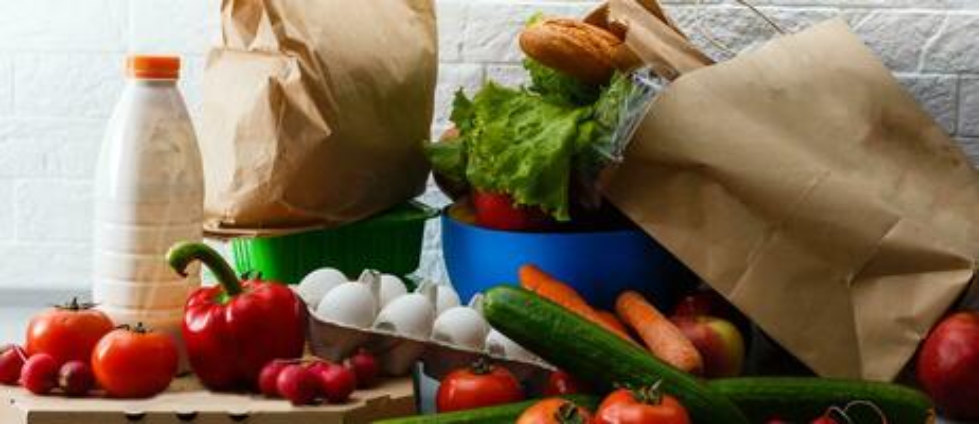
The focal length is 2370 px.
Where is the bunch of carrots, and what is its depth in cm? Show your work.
Location: (621, 319)
Opposite edges: (520, 270), (702, 359)
Apparent size = √((702 − 520)² + (359 − 270)²) = 203 px
True size ≈ 16.3 cm
Distance = focal length × true size / apparent size = 2370 × 16.3 / 203 = 190.3 cm
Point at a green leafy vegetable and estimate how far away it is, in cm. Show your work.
Location: (532, 136)
Opposite edges: (433, 164), (634, 92)
Apparent size = √((634 − 433)² + (164 − 92)²) = 214 px
True size ≈ 17.5 cm
Distance = focal length × true size / apparent size = 2370 × 17.5 / 214 = 193.8 cm
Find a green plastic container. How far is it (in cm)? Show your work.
Location: (340, 246)
Opposite edges: (236, 263), (422, 234)
Apparent size = √((422 − 236)² + (263 − 234)²) = 188 px
True size ≈ 16.4 cm
Distance = focal length × true size / apparent size = 2370 × 16.4 / 188 = 206.7 cm
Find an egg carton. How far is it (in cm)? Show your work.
Location: (407, 327)
Opposite edges: (299, 295), (552, 367)
Apparent size = √((552 − 299)² + (367 − 295)²) = 263 px
True size ≈ 20.3 cm
Distance = focal length × true size / apparent size = 2370 × 20.3 / 263 = 182.9 cm
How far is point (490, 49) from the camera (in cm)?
225.9
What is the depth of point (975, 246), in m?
1.95
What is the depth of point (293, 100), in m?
1.96
